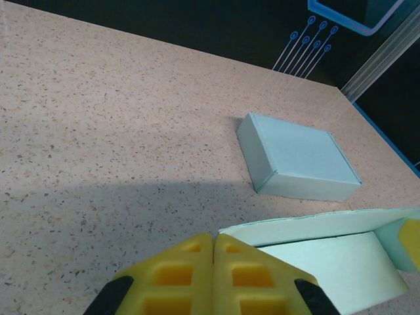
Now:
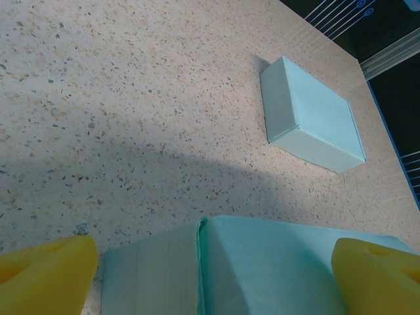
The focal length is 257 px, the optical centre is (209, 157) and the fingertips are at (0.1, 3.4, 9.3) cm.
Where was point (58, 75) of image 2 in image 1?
[51, 187]
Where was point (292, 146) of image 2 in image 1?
[280, 189]
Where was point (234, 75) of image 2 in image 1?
[211, 140]
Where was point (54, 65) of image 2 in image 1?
[48, 181]
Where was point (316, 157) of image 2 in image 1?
[310, 193]
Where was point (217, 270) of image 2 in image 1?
out of view
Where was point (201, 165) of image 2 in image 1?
[190, 232]
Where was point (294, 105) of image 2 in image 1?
[268, 153]
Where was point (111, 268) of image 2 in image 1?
out of view
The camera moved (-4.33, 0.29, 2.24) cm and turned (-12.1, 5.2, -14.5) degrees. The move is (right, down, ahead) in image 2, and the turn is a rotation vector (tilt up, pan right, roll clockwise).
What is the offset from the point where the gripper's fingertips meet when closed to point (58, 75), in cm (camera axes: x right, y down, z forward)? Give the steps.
Same point in image 1: (51, 187)
Lens distortion: small
Corrected for the turn = (51, 187) rotated by (12.1, -5.2, 14.5) degrees = (19, 86)
Disparity in x = 19 - 58 = -39 px
Pixels from centre = 19 - 209 = -190 px
Depth = (focal length * move right - pixels from centre * move ahead) / disparity = (257 * (-4.33) - (-190) * 2.24) / (-39) = (-1112.81 - (-425.6)) / (-39) = -687.21 / (-39) = 17.6 cm
Right of the camera ~ -10.6 cm
Down from the camera ~ -5.7 cm
From the fingertips = (right, down, depth) - fingertips = (-10.6, -5.7, 17.6) - (0.1, 3.4, 9.3) = (-10.7, -9.1, 8.3) cm
Is that point where the fingertips would close? no
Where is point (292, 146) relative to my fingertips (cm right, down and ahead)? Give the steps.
Same point in image 1: (280, 189)
Lens distortion: small
Corrected for the turn = (280, 189) rotated by (12.1, -5.2, 14.5) degrees = (252, 148)
Disparity in x = 252 - 292 = -40 px
Pixels from centre = 252 - 209 = 43 px
Depth = (focal length * move right - pixels from centre * move ahead) / disparity = (257 * (-4.33) - 43 * 2.24) / (-40) = (-1112.81 - 96.32) / (-40) = -1209.13 / (-40) = 30.2 cm
Right of the camera = (x - centre x) * depth / focal length = (292 - 209) * 30.2 / 257 = 9.8 cm
Down from the camera = (y - centre y) * depth / focal length = (146 - 157) * 30.2 / 257 = -1.3 cm
From the fingertips = (right, down, depth) - fingertips = (9.8, -1.3, 30.2) - (0.1, 3.4, 9.3) = (9.7, -4.7, 20.9) cm
Is that point where the fingertips would close? no
